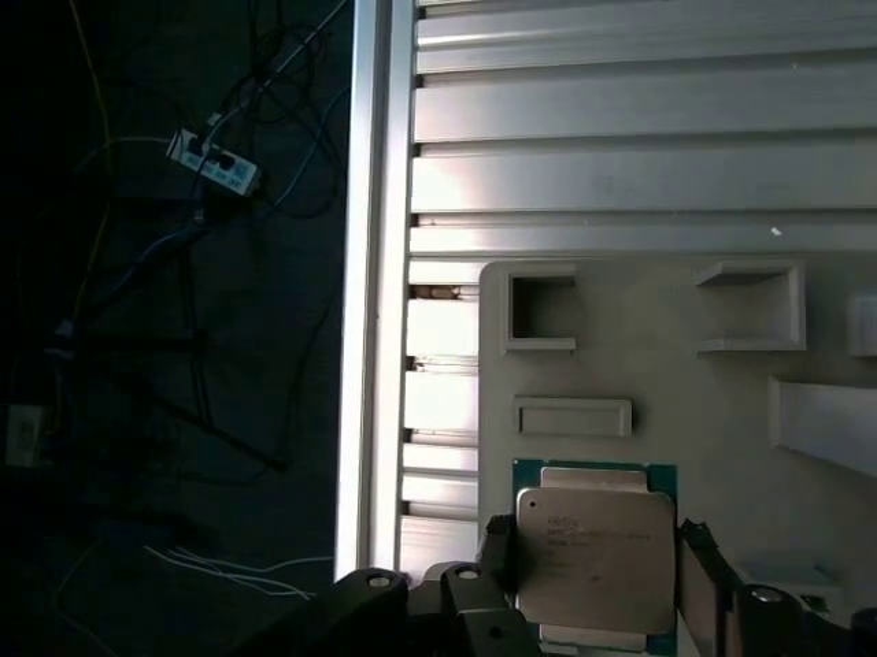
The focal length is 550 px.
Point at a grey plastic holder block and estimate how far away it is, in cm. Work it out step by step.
Pixel: (754, 294)
Edges: (749, 260), (752, 351)
Span in pixels = √((752 − 749)² + (351 − 260)²) = 91 px
Physical span ≈ 3.9 cm
Distance from the camera = focal length × physical span / span in pixels = 550 × 3.9 / 91 = 23.6 cm
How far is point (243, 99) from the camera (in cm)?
119.2
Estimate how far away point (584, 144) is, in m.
0.283
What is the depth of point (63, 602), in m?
1.236
